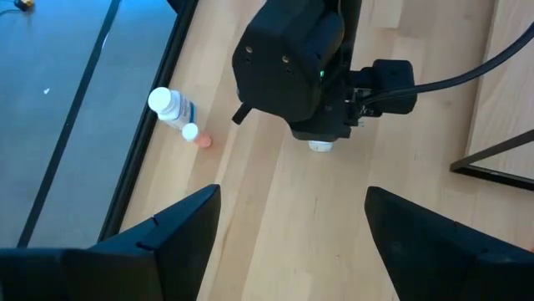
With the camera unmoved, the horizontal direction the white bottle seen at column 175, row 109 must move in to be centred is right.
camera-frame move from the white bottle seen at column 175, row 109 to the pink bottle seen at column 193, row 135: 1.3 inches to the right, 1.6 inches down and 0.6 inches back
